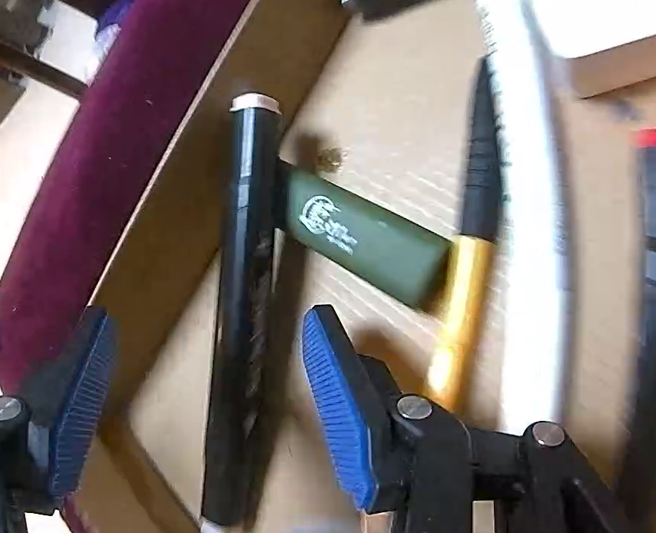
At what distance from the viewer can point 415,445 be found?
73 millimetres

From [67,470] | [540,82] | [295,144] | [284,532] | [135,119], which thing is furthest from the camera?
[135,119]

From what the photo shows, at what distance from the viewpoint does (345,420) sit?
0.267ft

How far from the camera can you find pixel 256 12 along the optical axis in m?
0.12

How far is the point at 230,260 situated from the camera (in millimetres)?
117

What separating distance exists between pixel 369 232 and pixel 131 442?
10.9cm

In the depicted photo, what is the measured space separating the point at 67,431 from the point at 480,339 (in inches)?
3.28

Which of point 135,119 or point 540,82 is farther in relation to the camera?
point 135,119

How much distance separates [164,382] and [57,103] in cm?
191.2

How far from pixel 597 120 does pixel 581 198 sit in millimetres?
18

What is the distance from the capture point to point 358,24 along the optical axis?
0.13 m

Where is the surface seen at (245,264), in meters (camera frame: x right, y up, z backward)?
(-0.020, 0.000, -0.116)

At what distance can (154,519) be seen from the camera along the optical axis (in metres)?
0.14

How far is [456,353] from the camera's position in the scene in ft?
0.33

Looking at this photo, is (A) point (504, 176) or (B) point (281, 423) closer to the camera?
(A) point (504, 176)

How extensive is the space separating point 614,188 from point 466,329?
4.5 cm

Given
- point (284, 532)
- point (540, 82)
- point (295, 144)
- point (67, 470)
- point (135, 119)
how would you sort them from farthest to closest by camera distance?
point (135, 119) → point (295, 144) → point (284, 532) → point (540, 82) → point (67, 470)

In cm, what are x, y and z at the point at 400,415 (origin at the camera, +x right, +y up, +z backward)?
(1.3, -2.6, -8.0)

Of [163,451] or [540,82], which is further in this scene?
[163,451]

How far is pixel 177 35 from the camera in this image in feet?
0.55

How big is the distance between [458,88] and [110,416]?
0.15 m

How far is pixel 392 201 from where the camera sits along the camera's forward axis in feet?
0.38

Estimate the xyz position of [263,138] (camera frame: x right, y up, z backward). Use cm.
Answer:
(-1.6, 3.2, -11.7)
